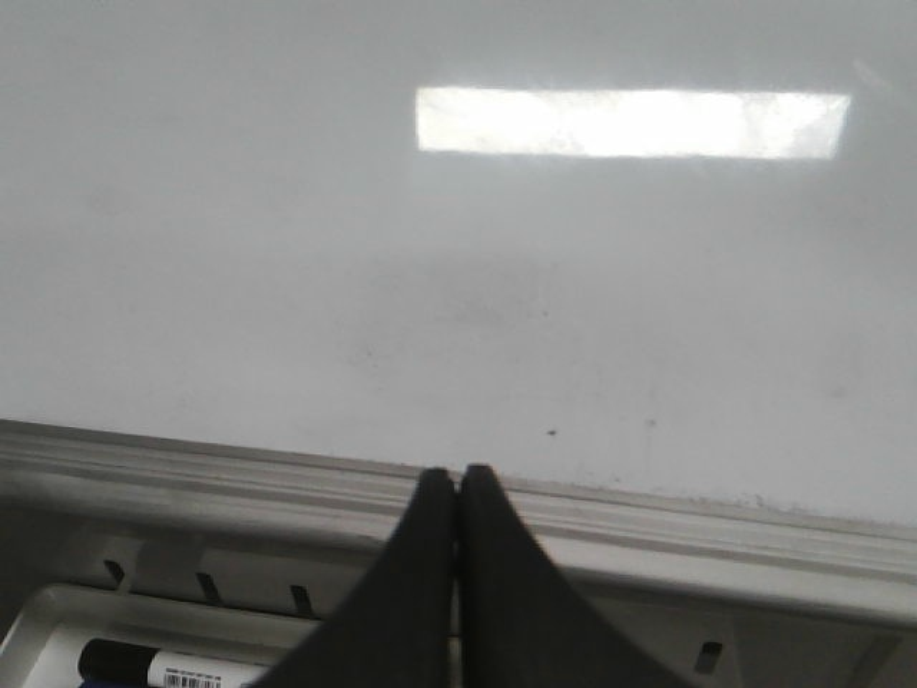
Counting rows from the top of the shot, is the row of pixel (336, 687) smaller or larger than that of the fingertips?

The row number is larger for pixel (336, 687).

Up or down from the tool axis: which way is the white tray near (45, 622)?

You'd move down.

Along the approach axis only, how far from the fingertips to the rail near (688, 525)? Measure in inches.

Around 3 inches forward.

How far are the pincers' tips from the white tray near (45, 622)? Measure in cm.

Something like 25 centimetres.

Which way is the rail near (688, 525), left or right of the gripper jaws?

I'd say right.

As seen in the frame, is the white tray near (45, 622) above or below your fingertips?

In the frame, the white tray near (45, 622) is below the fingertips.

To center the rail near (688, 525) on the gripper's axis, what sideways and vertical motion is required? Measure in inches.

Shift 3 inches right and 2 inches down.

